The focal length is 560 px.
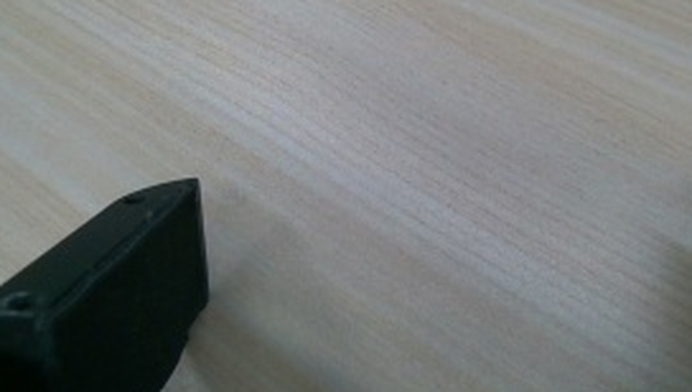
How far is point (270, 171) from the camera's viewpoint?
11.4cm

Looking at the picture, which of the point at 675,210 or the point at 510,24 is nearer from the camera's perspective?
the point at 675,210

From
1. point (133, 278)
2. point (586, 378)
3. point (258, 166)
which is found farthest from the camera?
point (258, 166)

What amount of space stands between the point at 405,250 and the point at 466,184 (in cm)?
1.8

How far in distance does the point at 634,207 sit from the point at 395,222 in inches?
1.85

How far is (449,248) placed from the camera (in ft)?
0.34

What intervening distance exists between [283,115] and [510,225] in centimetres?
5.2

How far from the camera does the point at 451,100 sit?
0.12 m

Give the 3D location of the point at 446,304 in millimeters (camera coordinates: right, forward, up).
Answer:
(18, 100, -19)

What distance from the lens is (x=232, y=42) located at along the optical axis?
0.13 metres

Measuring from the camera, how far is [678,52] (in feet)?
0.38

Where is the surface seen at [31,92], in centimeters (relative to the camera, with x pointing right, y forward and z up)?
(-6.8, 12.8, 2.3)

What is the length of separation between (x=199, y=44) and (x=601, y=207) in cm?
9.4

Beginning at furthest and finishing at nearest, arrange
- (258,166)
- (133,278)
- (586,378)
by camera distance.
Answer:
(258,166) → (586,378) → (133,278)

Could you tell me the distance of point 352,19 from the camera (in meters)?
0.13

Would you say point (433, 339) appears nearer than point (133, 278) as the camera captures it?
No

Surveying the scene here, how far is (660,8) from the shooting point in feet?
0.40

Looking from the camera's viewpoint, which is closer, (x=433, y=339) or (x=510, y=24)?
(x=433, y=339)

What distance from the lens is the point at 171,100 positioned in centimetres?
12.3

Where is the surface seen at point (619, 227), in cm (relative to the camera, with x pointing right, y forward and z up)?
(5.3, 10.2, -0.6)

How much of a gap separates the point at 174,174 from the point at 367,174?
39 mm

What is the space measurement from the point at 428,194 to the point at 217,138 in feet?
0.15

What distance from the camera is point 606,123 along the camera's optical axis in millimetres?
110
